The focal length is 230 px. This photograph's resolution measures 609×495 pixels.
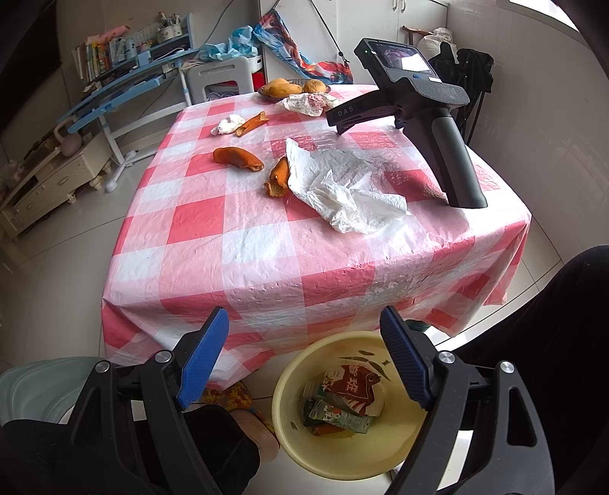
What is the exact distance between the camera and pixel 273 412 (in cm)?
23.8

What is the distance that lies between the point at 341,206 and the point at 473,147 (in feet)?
4.862

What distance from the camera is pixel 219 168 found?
0.257 meters

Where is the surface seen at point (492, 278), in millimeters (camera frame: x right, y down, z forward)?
(278, 46, 260)

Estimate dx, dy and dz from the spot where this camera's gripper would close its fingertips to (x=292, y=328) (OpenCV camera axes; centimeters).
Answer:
(-1.1, 5.5, 11.7)

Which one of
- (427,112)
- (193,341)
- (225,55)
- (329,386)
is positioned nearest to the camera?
(193,341)

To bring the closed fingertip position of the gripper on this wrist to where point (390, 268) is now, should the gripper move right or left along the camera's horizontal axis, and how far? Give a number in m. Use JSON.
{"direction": "right", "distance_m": 0.068}

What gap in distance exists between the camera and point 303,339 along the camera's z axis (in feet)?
1.015

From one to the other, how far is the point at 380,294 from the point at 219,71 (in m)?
1.234

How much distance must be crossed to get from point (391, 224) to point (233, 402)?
426 millimetres

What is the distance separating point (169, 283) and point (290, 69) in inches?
50.27

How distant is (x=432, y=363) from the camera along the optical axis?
6.9cm

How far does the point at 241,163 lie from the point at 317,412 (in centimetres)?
44.0

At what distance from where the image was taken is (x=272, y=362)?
0.503m

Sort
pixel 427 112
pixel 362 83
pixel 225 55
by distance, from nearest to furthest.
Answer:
pixel 427 112 < pixel 225 55 < pixel 362 83

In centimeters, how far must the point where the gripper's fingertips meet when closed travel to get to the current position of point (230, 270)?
6.8

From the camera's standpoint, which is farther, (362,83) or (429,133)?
(362,83)

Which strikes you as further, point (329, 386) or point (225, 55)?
point (225, 55)

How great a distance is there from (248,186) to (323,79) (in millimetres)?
1168

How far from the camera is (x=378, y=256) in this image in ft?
0.563

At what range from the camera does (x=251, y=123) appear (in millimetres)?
311

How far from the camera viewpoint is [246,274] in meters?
0.166

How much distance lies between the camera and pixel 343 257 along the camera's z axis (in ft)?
0.564

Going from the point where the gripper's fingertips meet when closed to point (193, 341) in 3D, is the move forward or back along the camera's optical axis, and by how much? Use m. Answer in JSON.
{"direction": "back", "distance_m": 0.047}

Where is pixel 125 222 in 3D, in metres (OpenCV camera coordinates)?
(-0.197, -0.027, 0.205)

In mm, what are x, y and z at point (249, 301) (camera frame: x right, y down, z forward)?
(-39, 40, 167)
